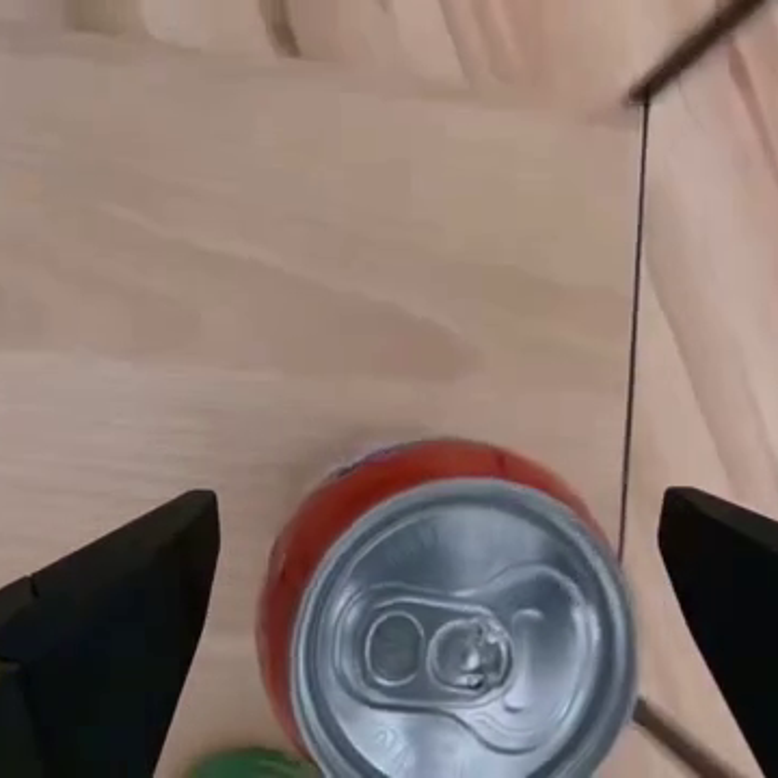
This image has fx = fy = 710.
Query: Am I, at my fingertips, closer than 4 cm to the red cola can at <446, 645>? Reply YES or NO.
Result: YES
